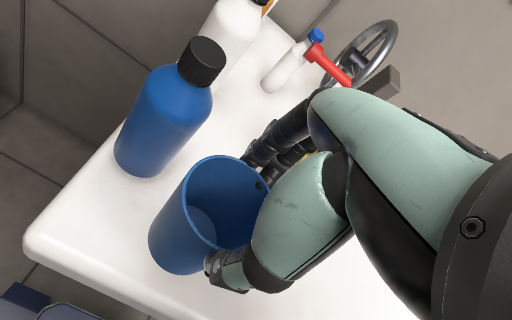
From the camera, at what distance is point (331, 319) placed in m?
0.39

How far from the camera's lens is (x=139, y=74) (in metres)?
0.86

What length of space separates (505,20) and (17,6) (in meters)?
1.13

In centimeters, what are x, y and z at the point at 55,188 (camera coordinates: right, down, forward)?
(-71.1, 10.1, 106.9)

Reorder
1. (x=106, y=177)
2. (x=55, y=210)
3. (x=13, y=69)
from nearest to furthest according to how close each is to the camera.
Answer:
(x=55, y=210), (x=106, y=177), (x=13, y=69)

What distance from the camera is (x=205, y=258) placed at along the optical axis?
0.539 feet

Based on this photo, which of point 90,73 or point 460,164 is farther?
point 90,73

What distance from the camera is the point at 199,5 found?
665mm

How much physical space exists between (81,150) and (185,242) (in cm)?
119.1

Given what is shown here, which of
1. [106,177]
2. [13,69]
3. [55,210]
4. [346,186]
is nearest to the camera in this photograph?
[346,186]

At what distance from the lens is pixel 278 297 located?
359 mm

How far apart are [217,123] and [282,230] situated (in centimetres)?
34.3

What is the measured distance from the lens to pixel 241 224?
22.5 cm

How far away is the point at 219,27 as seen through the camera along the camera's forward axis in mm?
315

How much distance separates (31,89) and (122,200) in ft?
3.38

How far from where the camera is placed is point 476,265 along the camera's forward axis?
4.6 centimetres

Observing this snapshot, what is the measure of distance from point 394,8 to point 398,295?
62.8cm

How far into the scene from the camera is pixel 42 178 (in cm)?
106.0

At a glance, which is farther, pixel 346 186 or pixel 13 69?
pixel 13 69

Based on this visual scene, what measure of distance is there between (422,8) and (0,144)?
129.3 centimetres

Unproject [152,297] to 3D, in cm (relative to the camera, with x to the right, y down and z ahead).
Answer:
(-9.8, 13.0, 28.5)

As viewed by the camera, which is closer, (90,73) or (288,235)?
(288,235)

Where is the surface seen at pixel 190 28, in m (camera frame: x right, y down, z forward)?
(-0.155, -0.310, 0.712)
